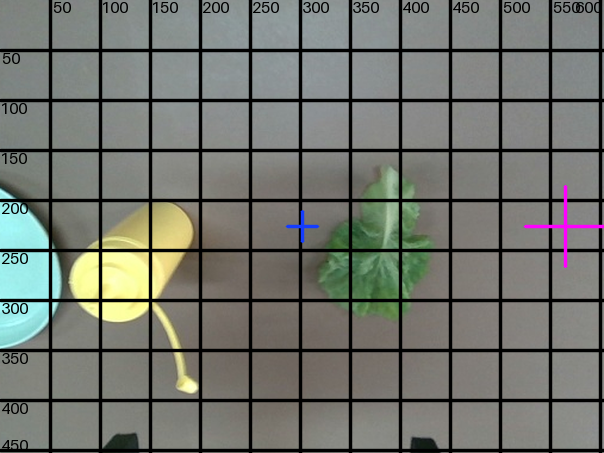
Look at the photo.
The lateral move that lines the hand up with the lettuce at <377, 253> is 9 centimetres to the right.
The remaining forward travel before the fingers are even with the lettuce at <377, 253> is 34 centimetres.
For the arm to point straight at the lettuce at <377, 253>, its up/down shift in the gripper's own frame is 5 centimetres up.
